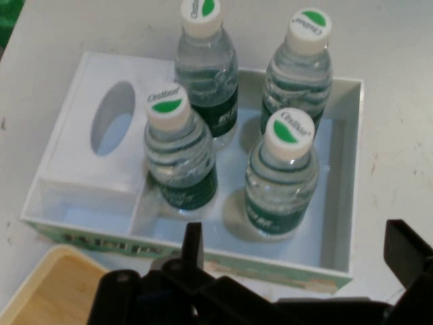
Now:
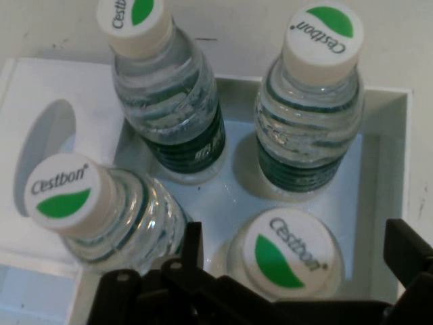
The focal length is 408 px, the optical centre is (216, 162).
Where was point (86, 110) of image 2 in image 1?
[142, 87]
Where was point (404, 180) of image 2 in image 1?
[359, 134]
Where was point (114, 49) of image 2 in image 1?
[185, 31]
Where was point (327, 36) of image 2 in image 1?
[311, 26]
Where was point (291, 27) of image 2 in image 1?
[292, 21]
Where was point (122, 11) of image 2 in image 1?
[196, 8]
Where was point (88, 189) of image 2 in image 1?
[181, 99]
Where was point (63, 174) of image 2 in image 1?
[166, 91]
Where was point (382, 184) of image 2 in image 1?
[346, 149]
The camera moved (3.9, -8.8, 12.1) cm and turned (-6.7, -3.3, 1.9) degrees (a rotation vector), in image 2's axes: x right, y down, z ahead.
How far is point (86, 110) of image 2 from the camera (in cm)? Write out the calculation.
Match in image 1: (142, 87)
Lens distortion: small
Without the rotation = (142, 87) rotated by (6.7, 3.3, -1.9) degrees = (161, 39)
Shift in x = 161 − 86 = 75 px
Pixels from centre = 161 − 216 = -55 px
Depth = (focal length × move right − pixels from centre × move ahead) ÷ shift = (408 × 3.9 − (-55) × 12.1) ÷ 75 = (1591.2 − (-665.5)) ÷ 75 = 2256.7 ÷ 75 = 30.1 cm
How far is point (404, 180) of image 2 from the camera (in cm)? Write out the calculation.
Match in image 1: (359, 134)
Lens distortion: small
Without the rotation = (359, 134) rotated by (6.7, 3.3, -1.9) degrees = (387, 79)
Shift in y = 79 − 180 = -101 px
Pixels from centre = 79 − 162 = -83 px
Depth = (focal length × move down − pixels from centre × move ahead) ÷ shift = (408 × (-8.8) − (-83) × 12.1) ÷ (-101) = (-3590.4 − (-1004.3)) ÷ (-101) = -2586.1 ÷ (-101) = 25.6 cm
